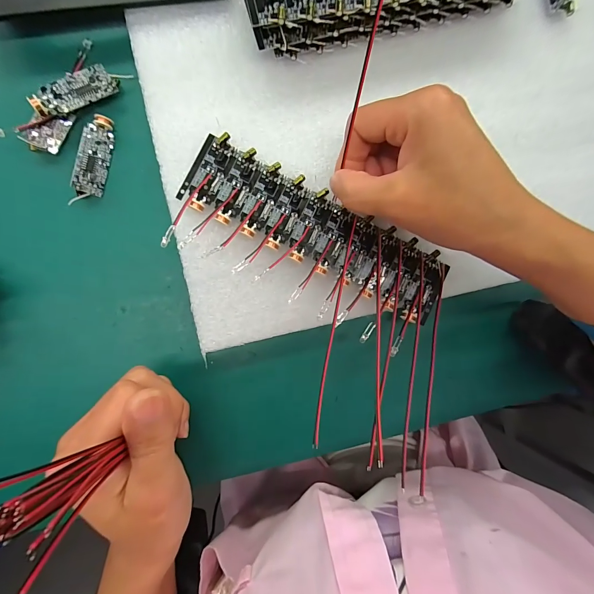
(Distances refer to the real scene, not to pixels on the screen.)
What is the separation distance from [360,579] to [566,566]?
0.094 m

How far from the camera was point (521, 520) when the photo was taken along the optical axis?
0.176m

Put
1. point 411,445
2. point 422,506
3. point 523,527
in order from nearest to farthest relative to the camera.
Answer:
1. point 523,527
2. point 422,506
3. point 411,445

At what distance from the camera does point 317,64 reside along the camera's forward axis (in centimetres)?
19.5

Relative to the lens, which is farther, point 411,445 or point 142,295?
point 411,445

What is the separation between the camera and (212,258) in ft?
0.625

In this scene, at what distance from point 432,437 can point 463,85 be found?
0.303 meters

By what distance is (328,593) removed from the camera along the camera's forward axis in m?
0.154

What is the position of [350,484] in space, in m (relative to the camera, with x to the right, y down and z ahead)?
(0.046, 0.158, 0.276)

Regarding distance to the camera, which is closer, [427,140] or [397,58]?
[427,140]

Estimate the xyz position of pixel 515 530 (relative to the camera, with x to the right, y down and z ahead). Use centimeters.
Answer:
(11.4, 12.2, 17.0)

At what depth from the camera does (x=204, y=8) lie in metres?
0.187

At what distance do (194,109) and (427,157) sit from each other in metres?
0.133

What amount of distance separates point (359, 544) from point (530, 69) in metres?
0.307

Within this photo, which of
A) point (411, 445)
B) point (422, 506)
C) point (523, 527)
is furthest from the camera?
point (411, 445)

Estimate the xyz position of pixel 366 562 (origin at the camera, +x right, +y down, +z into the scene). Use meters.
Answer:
(0.035, 0.133, 0.164)

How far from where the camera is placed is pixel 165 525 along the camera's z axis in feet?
0.469

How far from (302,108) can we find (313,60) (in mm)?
29

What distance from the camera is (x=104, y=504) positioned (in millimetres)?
132

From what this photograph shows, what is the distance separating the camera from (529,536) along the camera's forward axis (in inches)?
6.53

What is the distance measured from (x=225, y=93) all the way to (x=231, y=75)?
0.012 m

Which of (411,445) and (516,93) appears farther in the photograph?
(411,445)

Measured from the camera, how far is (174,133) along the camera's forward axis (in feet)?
0.611
